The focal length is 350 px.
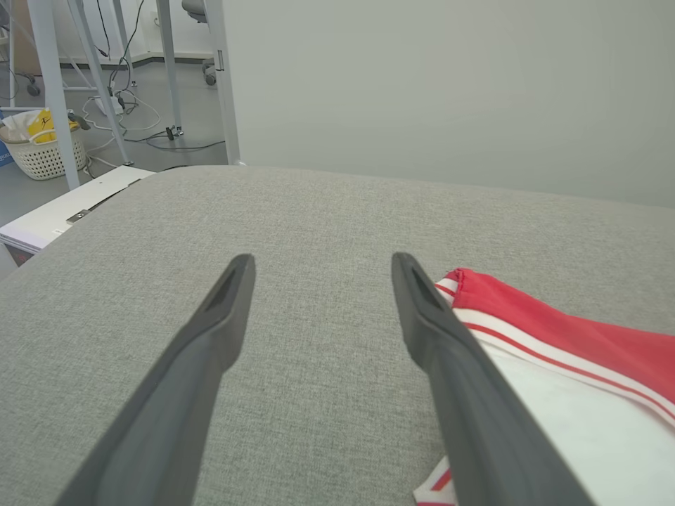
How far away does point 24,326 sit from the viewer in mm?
227

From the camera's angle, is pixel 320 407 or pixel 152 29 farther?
pixel 152 29

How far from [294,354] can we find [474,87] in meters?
0.527

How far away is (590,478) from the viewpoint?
153mm

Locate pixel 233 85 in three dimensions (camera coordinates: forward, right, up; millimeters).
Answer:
(625, -197, 322)

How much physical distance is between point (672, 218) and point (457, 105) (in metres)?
0.325

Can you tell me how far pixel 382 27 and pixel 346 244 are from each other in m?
0.413

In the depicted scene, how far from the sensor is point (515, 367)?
0.639 ft

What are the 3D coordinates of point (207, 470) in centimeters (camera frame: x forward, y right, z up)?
(16.7, -6.5, -10.9)

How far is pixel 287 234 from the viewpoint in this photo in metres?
0.311

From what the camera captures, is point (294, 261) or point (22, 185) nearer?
point (294, 261)

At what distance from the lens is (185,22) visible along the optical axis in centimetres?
239.0

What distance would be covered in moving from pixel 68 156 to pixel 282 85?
0.763 meters

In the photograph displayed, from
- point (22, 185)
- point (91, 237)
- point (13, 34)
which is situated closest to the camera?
point (91, 237)

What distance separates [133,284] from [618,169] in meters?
0.718

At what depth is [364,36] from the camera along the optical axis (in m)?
0.533

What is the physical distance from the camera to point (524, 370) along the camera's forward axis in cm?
19.5

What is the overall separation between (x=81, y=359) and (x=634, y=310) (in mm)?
381

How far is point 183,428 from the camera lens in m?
0.060

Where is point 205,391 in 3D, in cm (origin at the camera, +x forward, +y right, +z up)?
(6.9, -2.7, -2.8)

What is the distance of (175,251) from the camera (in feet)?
0.956

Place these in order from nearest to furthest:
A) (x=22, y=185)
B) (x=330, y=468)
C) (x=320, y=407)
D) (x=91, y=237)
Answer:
1. (x=330, y=468)
2. (x=320, y=407)
3. (x=91, y=237)
4. (x=22, y=185)

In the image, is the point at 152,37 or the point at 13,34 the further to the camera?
the point at 152,37
